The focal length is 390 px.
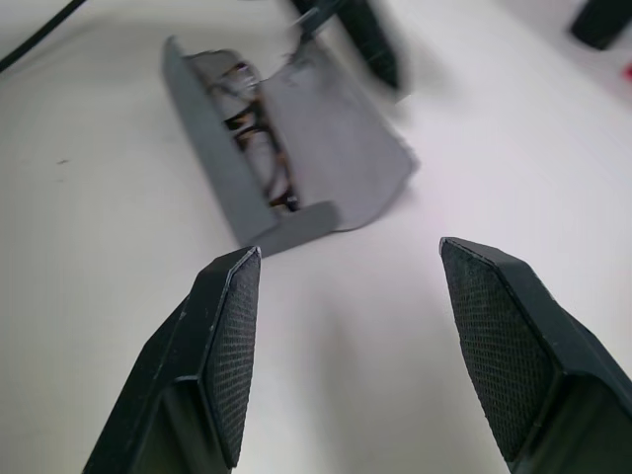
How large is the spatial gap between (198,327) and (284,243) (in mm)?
154

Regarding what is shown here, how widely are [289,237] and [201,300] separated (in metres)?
0.148

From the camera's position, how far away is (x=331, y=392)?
0.588ft

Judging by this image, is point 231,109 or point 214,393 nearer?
point 214,393

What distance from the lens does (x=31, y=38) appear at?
271 millimetres

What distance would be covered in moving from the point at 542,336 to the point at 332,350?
138 mm

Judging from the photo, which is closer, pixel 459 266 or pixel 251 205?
pixel 459 266

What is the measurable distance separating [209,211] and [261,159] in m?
0.046

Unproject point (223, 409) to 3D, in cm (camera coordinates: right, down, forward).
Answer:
(-1.5, 2.9, 6.6)

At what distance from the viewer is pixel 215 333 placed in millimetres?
64

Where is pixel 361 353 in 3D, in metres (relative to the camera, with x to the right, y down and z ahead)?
(0.025, 0.056, 0.190)

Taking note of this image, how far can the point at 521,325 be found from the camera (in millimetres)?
64

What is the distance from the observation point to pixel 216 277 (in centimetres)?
7.4

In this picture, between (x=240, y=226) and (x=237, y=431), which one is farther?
(x=240, y=226)

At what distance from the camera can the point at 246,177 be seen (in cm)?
21.6

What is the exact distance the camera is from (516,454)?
6.6 cm

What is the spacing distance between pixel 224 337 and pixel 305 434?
0.121 meters

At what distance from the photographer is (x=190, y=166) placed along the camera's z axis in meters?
0.246

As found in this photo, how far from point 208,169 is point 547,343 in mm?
206

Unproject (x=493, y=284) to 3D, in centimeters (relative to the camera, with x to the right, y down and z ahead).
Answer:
(3.5, 0.9, 7.4)

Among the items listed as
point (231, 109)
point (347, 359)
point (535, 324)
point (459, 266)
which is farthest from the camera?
point (231, 109)

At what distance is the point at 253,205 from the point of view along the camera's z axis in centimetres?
21.0

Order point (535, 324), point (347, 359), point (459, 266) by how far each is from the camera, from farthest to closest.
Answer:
point (347, 359) → point (459, 266) → point (535, 324)
